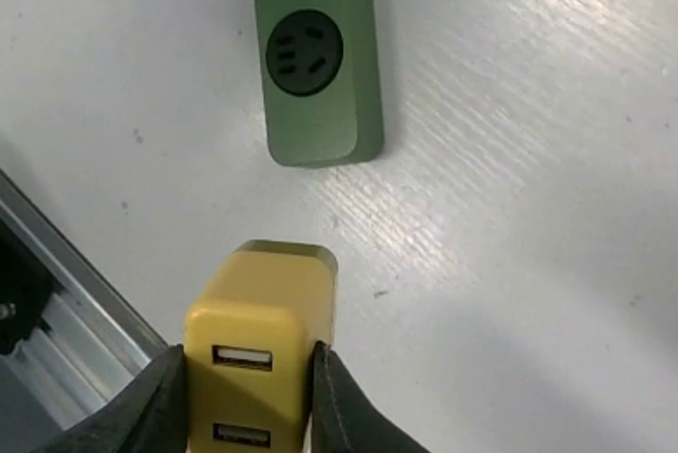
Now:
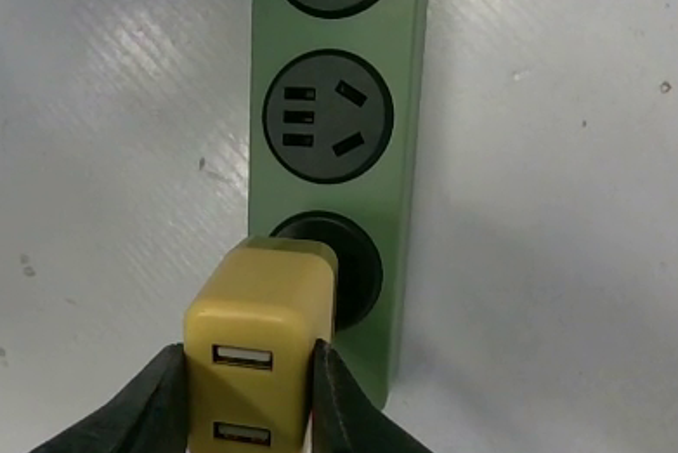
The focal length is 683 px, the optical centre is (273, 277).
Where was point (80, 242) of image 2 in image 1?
[169, 108]
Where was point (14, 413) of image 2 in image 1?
[134, 250]
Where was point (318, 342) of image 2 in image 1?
on the gripper
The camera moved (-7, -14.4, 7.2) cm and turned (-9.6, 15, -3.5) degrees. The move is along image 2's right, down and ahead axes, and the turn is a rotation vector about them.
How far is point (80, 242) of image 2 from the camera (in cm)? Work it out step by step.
Same point in image 1: (169, 108)
Lens distortion: small
With the camera's turn undone = (169, 108) rotated by (9.6, -15, 3.5) degrees = (-23, -53)
Disparity in y = -53 − 242 = -295 px
Pixels from centre = -53 − 277 = -330 px
Depth = (focal length × move down − pixels from centre × move ahead) ÷ disparity = (683 × (-14.4) − (-330) × 7.2) ÷ (-295) = (-9835.2 − (-2376)) ÷ (-295) = -7459.2 ÷ (-295) = 25.3 cm
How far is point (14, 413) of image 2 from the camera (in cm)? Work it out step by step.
Same point in image 1: (134, 250)
Lens distortion: small
With the camera's turn undone = (134, 250) rotated by (9.6, -15, 3.5) degrees = (-68, 109)
Disparity in y = 109 − 413 = -304 px
Pixels from centre = 109 − 277 = -168 px
Depth = (focal length × move down − pixels from centre × move ahead) ÷ disparity = (683 × (-14.4) − (-168) × 7.2) ÷ (-304) = (-9835.2 − (-1209.6)) ÷ (-304) = -8625.6 ÷ (-304) = 28.4 cm
